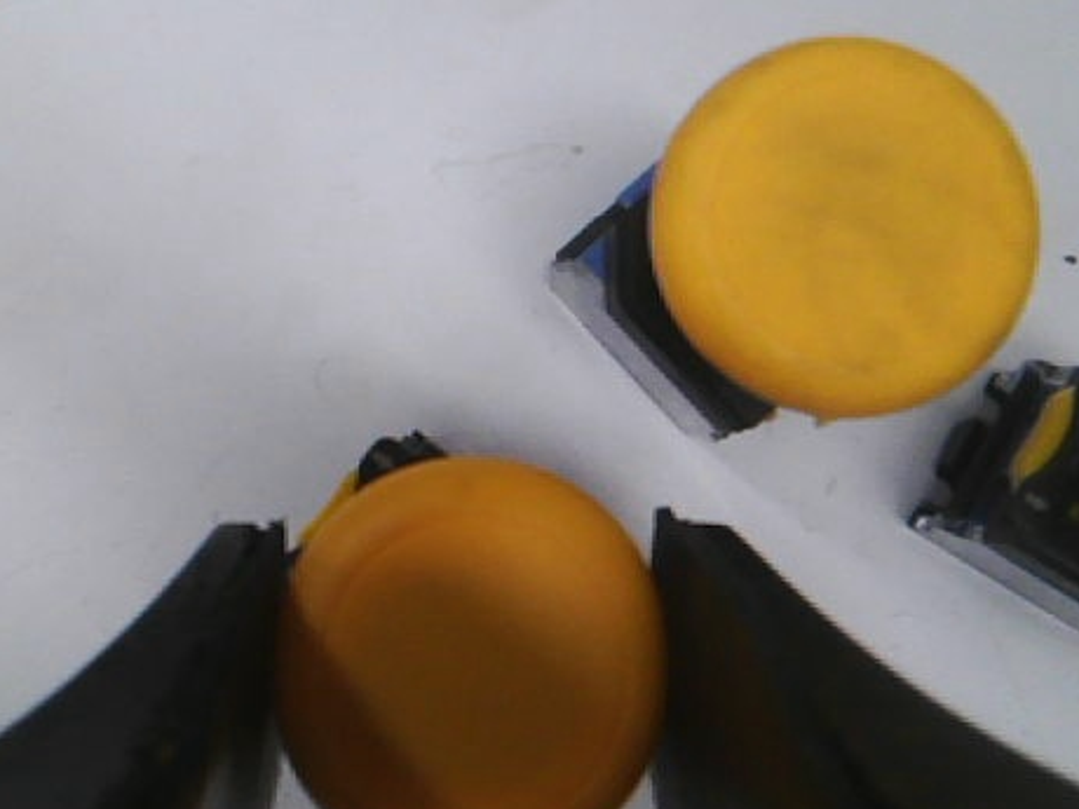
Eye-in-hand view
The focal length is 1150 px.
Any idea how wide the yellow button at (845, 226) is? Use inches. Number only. 1.5
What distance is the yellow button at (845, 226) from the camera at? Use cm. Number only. 11.3
